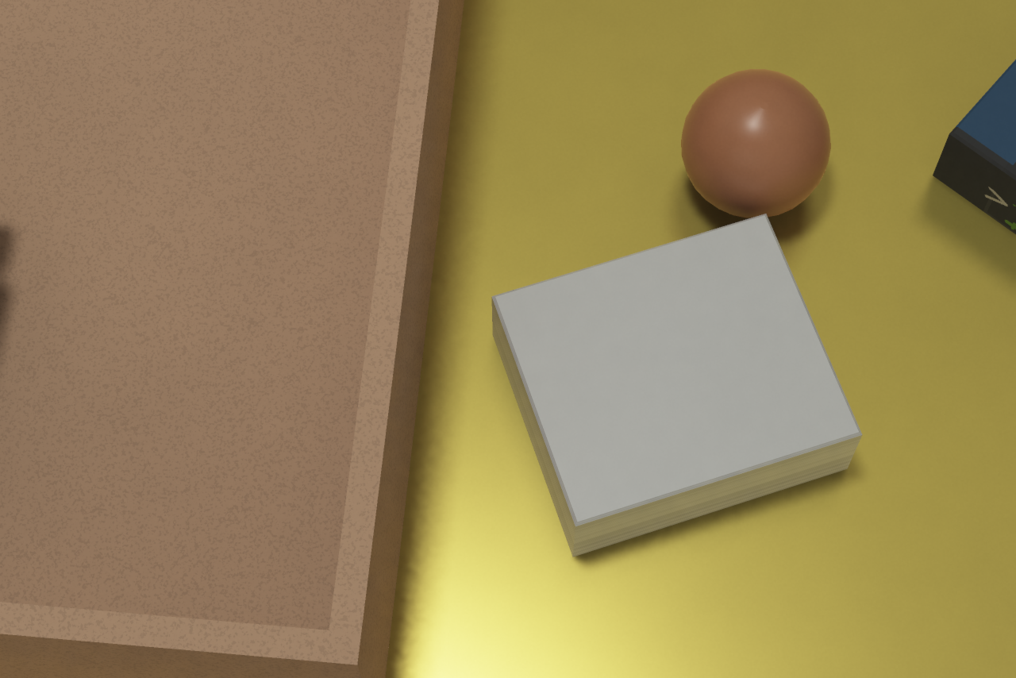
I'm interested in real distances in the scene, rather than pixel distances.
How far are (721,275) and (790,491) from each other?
63mm

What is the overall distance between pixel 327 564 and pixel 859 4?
241 millimetres

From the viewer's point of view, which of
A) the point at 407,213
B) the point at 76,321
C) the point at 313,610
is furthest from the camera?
the point at 76,321

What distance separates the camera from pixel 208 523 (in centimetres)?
54.0

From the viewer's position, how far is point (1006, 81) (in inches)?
22.43

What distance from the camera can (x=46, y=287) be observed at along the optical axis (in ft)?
1.869

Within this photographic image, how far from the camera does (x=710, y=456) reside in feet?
1.710

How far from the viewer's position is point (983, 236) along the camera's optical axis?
57.9 cm

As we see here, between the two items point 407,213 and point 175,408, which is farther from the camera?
point 175,408

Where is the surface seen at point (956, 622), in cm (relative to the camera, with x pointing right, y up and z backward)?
(12.1, -7.7, -53.1)

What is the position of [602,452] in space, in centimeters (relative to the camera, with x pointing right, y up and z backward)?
(2.5, -3.0, -52.2)

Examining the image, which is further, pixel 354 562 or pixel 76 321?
pixel 76 321

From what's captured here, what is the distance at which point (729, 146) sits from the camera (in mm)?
548

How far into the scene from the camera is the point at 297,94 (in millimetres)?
596

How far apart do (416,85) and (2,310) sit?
14.5 cm

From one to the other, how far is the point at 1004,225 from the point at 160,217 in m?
0.248

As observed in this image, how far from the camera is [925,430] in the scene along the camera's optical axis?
1.817ft
